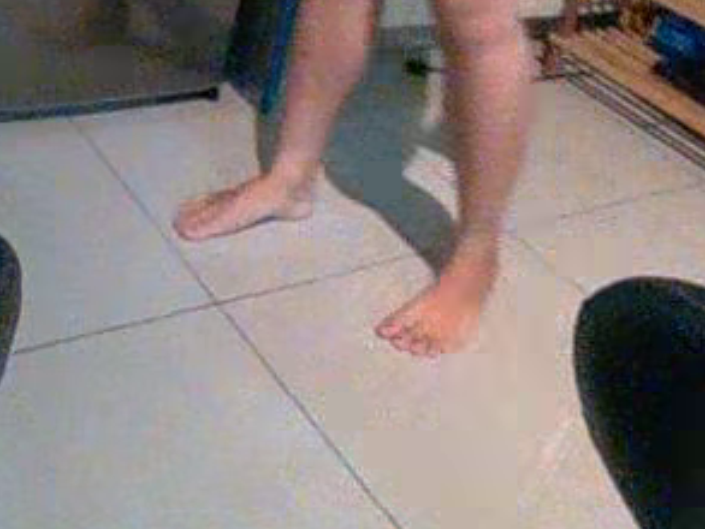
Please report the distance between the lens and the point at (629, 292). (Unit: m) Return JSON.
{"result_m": 0.103}
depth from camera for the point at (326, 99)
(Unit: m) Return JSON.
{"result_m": 1.274}
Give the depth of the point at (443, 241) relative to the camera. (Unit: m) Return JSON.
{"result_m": 1.437}
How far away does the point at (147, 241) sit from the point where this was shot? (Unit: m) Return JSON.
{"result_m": 1.249}
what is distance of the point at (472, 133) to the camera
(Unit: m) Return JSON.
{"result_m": 1.172}
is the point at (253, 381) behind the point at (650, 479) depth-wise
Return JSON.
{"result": true}
